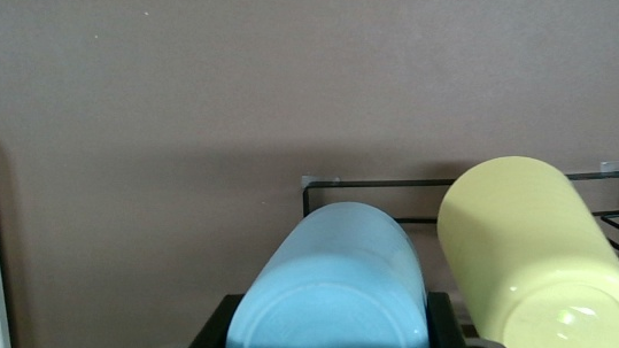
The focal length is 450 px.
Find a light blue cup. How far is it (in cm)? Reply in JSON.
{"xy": [327, 337], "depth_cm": 11.9}
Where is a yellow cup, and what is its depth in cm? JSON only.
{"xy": [543, 283], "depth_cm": 15.1}
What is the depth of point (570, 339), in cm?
15.5
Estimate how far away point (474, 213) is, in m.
0.200
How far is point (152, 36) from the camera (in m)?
0.310
